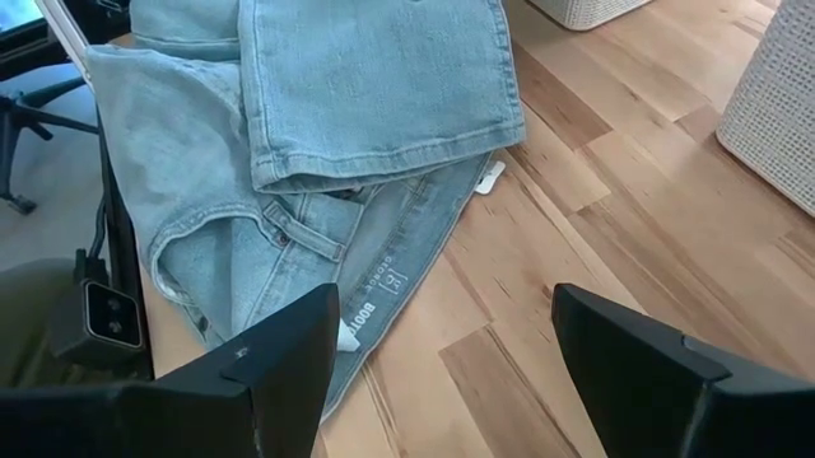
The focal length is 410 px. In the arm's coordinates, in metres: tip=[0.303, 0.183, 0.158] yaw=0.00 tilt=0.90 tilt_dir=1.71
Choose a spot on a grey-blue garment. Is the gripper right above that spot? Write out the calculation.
Grey-blue garment: at (282, 103)
Spot straight below the gripper: (476, 398)
Offset right in the image ≈ -0.115 m
Offset up in the image ≈ 0.175 m
Image right, in the arm's axes = (cos(yaw), sin(yaw)) = (cos(0.00), sin(0.00)) = (1.000, 0.000)
Image up, in the arm's axes = (-sin(yaw), cos(yaw)) = (0.000, 1.000)
Move = offset right × image right + offset up × image up = -0.115 × (1.000, 0.000) + 0.175 × (0.000, 1.000) = (-0.115, 0.175) m
Goal = tip + move = (0.303, 0.183) + (-0.115, 0.175) = (0.188, 0.358) m
Distance to move = √((-0.115)² + 0.175²) = 0.209 m
Lined up (within 0.02 m)? 0.209 ≥ 0.02, so no
